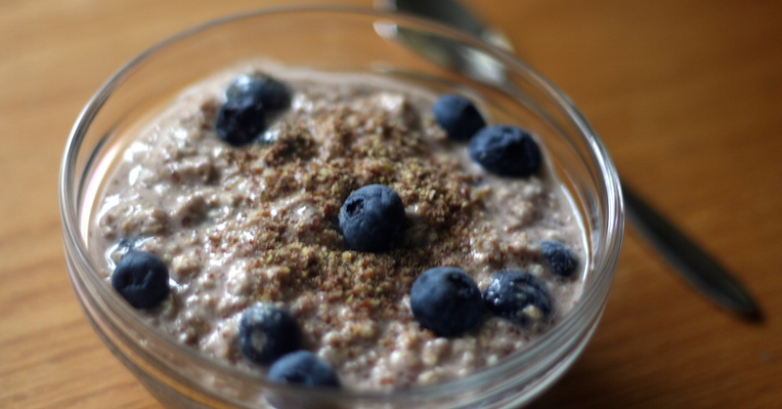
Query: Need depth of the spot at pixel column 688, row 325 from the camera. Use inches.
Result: 10.0 in
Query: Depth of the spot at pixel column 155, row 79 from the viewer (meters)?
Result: 0.258 m
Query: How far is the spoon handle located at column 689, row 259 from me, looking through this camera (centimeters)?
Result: 26.6 cm
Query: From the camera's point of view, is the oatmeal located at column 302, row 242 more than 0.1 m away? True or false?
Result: True
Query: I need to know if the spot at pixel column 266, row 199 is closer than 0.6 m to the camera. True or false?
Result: True
